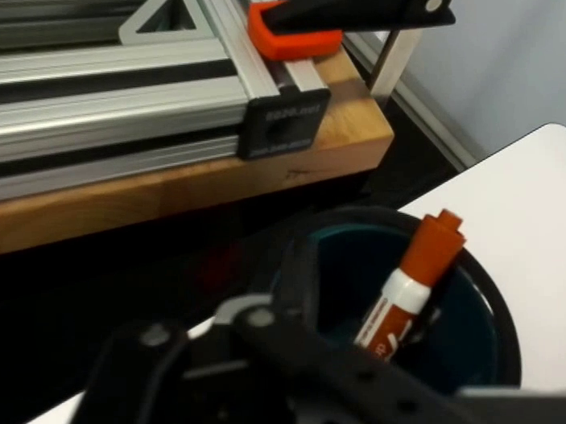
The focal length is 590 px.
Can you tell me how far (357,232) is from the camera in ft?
0.757

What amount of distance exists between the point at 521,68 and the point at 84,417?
1282mm

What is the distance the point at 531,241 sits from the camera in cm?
36.2

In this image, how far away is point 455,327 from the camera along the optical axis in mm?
229

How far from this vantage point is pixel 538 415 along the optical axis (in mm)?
88

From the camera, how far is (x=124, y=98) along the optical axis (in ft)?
0.745

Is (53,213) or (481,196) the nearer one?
(53,213)

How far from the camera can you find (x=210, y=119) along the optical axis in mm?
241

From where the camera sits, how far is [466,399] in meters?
0.093

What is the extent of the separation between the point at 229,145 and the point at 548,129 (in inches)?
11.01

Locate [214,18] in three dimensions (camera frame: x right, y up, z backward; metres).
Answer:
(-0.029, 0.084, -0.260)

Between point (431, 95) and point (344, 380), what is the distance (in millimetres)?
1465

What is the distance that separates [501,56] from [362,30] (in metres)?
1.094

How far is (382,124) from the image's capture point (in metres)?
0.304

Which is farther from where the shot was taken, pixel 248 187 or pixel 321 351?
pixel 248 187

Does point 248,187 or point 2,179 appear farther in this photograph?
point 248,187

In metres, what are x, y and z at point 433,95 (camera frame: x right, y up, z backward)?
(0.384, 0.299, -1.465)
